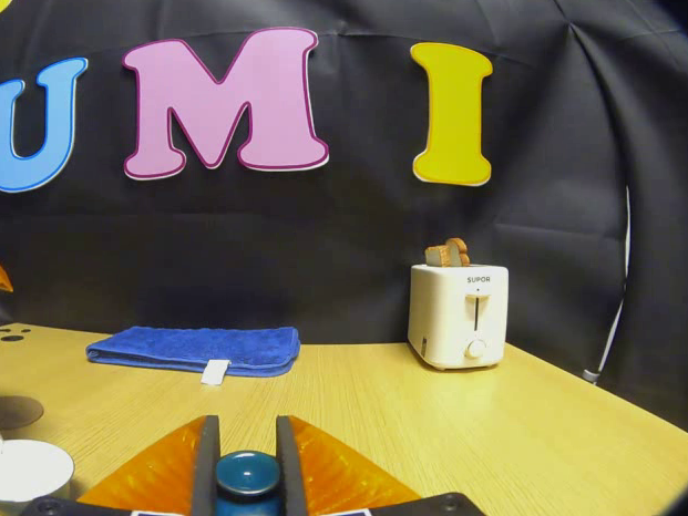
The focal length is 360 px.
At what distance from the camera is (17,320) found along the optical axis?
625 millimetres

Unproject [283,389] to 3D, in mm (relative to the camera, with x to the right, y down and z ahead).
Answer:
(-75, 203, 449)

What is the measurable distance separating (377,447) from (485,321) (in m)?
0.274

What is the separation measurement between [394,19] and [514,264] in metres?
0.590

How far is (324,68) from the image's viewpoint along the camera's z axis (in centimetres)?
57.8

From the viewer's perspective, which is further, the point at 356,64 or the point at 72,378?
the point at 356,64

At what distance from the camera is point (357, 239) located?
26.21 inches

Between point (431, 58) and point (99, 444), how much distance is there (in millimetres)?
834

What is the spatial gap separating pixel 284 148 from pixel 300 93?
126 mm

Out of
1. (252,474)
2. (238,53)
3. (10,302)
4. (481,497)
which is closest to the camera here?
(252,474)

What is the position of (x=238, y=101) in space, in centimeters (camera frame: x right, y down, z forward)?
(-17.7, -33.5, 58.3)

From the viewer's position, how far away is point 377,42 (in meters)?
0.571

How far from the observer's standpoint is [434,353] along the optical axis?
51.2 centimetres

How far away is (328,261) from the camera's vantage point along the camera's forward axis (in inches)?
26.43

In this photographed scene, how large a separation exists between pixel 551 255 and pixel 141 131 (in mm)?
874

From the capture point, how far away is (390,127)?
612mm

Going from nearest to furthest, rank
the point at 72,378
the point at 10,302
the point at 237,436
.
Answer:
the point at 237,436 → the point at 72,378 → the point at 10,302

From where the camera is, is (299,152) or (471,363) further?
(299,152)

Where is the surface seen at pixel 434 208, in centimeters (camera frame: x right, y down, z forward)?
(17.6, -10.4, 65.6)

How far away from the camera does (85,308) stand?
0.644 meters

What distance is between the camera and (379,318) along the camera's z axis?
2.300 feet

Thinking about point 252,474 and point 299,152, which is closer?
point 252,474

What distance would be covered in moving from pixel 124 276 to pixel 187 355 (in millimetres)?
278
